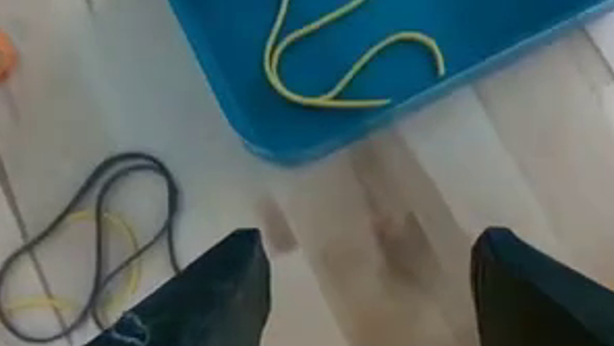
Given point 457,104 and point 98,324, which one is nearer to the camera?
point 98,324

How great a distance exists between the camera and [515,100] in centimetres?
26.4

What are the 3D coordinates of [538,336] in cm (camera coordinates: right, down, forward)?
(2.8, 2.0, 8.3)

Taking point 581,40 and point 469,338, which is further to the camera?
point 581,40

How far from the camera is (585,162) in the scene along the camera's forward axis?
26.1 cm

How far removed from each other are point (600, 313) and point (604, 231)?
0.197 meters

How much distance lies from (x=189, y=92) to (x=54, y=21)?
59 millimetres

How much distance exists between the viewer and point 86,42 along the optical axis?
25.8 cm

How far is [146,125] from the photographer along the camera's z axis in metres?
0.254

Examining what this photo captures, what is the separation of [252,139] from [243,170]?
1.6 centimetres

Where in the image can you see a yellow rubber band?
(351, 9)

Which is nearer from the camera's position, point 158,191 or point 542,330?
point 542,330

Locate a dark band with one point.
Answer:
(81,268)

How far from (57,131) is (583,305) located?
0.705 feet

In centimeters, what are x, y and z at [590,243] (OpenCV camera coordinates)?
(10.7, 2.7, 25.5)

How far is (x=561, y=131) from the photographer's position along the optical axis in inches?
10.35

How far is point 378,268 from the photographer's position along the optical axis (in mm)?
249

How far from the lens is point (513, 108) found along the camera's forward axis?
0.865ft

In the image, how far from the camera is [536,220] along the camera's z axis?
0.255m
